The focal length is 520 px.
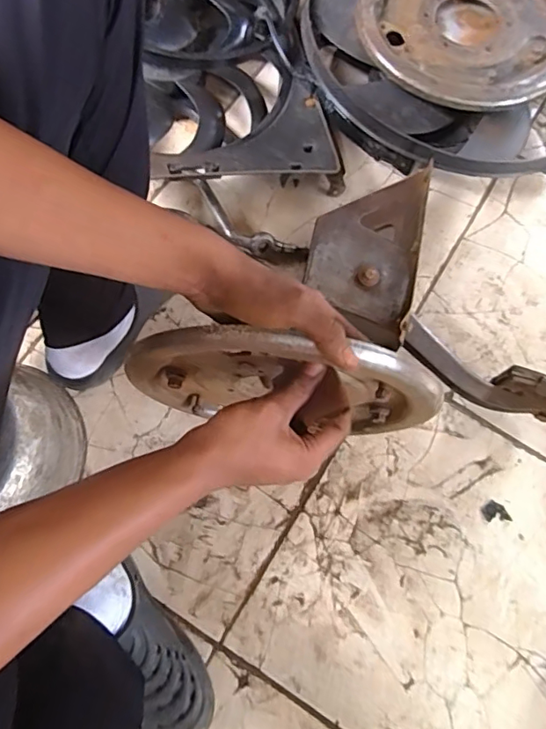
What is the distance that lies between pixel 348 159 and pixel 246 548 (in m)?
0.560

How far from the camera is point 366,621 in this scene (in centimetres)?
61.0

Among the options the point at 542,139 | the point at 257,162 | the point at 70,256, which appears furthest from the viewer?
the point at 542,139

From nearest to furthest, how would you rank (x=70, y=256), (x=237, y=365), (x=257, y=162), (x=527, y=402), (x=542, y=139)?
(x=70, y=256) → (x=237, y=365) → (x=527, y=402) → (x=257, y=162) → (x=542, y=139)

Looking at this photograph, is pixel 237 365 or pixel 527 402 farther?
pixel 527 402

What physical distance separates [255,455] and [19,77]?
310mm

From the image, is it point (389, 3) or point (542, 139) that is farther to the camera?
point (542, 139)

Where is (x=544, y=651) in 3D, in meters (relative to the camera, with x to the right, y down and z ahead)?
(0.311, 0.327, 0.606)

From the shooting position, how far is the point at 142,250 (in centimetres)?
35.6

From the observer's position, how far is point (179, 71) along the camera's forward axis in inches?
27.05

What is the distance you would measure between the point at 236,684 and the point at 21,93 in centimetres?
60.3

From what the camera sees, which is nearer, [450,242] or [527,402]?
[527,402]

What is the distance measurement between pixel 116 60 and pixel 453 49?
48.5 centimetres

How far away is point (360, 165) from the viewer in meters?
0.768

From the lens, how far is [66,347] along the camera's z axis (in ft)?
1.893

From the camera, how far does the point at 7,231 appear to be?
1.078ft

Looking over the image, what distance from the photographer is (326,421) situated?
412mm

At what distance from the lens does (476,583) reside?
0.623 m

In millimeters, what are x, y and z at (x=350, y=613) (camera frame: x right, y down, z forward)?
(89, 288, 611)

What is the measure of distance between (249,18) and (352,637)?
82.1 centimetres

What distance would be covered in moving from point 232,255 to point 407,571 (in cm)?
45.5

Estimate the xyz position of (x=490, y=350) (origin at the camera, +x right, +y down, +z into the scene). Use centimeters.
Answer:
(28.9, -1.9, 70.0)

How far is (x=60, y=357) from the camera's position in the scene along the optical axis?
586mm
